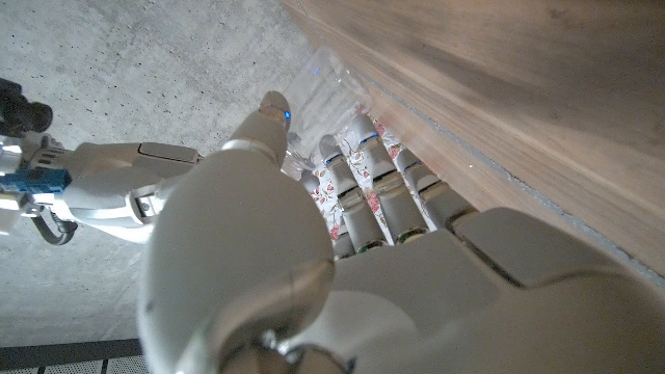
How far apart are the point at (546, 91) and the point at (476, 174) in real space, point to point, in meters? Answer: 0.202
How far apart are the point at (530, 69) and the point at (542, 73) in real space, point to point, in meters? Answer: 0.006
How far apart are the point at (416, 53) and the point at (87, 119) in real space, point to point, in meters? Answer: 0.782
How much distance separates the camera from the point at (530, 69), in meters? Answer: 0.113
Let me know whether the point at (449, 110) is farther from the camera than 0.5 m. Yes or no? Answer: no
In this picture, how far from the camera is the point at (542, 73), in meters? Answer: 0.109
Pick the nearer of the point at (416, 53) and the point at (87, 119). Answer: point at (416, 53)
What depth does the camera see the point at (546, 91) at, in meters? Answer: 0.115
